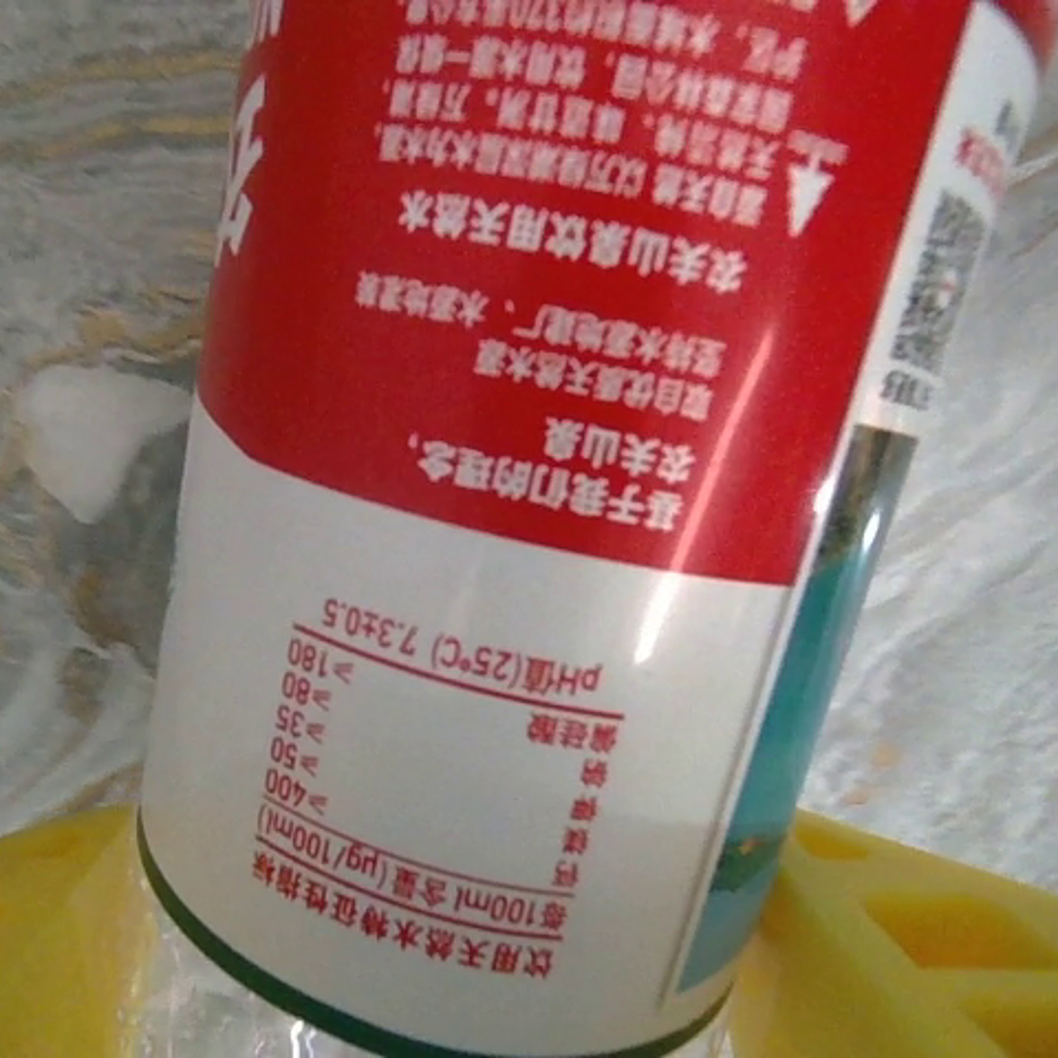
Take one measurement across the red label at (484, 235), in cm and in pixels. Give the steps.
Real span ~ 4.3 cm
Edges: (228, 198), (880, 294)
Apparent span = sqrt((880 - 228)**2 + (294 - 198)**2) = 659 px
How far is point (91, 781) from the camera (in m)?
0.118
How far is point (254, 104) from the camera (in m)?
0.059
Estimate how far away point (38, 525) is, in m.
0.110
